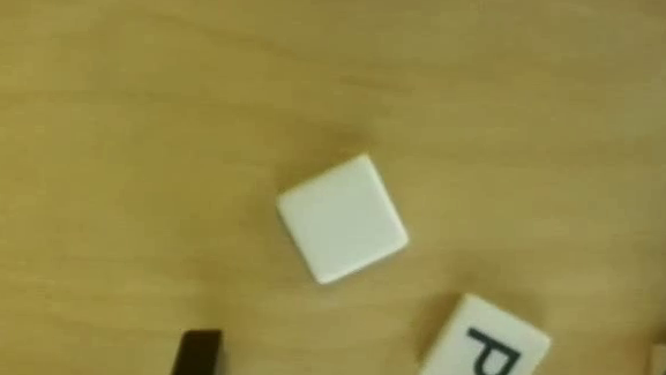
Given 78 mm, is the blank-faced tile near x=345, y=219 nearer the camera than that?
no
Given 86 mm, is pixel x=388, y=359 nearer the camera than that?
no
Given 300 mm, is pixel x=383, y=247 nearer the camera than that?
yes
Given 80 mm, is pixel x=19, y=222 nearer the camera than that?
no
